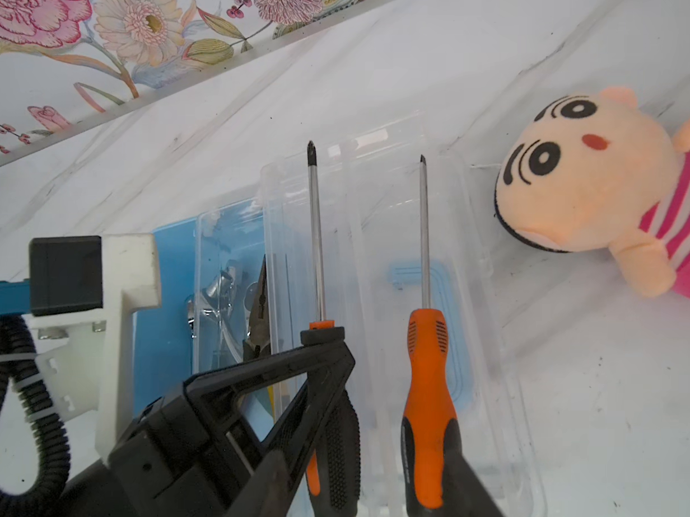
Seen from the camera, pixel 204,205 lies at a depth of 47.0 cm.
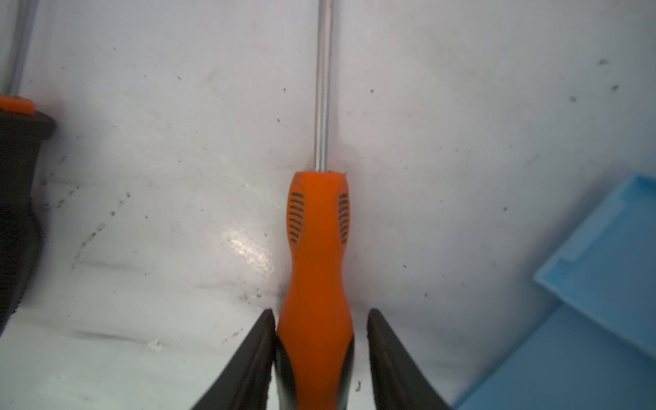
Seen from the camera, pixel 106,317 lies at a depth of 10.7 cm.
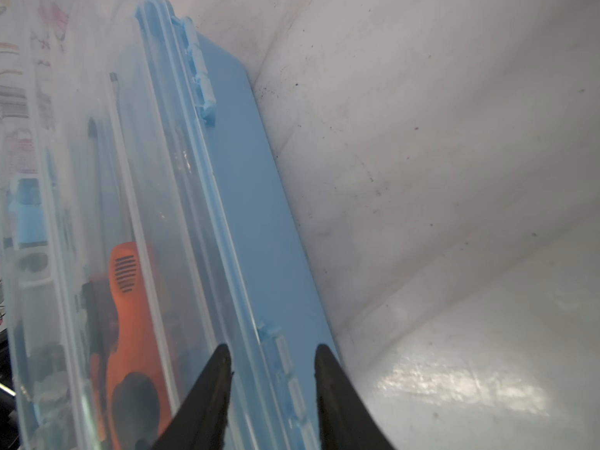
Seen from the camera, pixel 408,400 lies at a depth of 14.9 cm.
